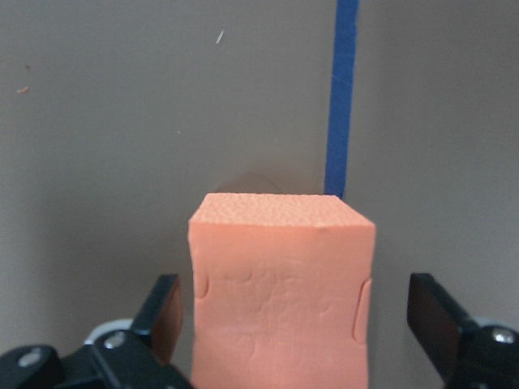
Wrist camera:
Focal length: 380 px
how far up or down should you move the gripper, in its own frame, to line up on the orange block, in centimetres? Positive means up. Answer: +2.6
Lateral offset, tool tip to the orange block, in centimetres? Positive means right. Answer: -0.6
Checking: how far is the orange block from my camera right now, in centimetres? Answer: 11.6
